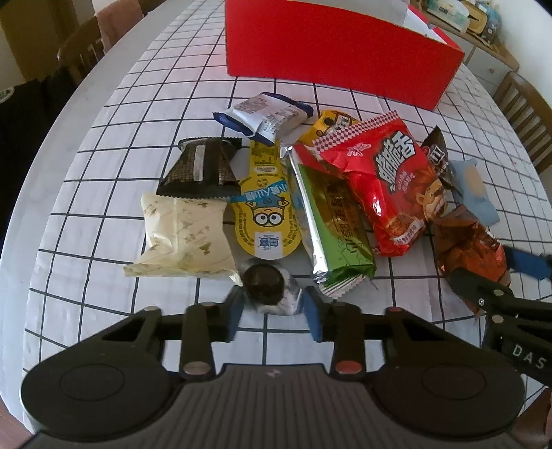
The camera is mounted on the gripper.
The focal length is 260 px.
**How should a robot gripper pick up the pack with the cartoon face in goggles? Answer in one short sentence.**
Grip it gently so that the wrapper doesn't tear and the contents aren't crushed.

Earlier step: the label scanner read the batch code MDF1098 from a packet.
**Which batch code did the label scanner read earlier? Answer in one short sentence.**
The label scanner read the batch code MDF1098.

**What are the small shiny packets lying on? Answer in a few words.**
A checked tablecloth

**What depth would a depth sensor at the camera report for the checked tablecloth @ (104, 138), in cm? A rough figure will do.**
22 cm

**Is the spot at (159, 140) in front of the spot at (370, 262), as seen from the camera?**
no

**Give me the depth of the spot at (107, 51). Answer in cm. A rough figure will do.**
51 cm

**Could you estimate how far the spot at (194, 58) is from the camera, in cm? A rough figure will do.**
29 cm

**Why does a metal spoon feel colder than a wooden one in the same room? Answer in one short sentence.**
Metal conducts heat away from your hand faster than wood does.

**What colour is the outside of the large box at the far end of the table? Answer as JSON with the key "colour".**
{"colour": "red"}

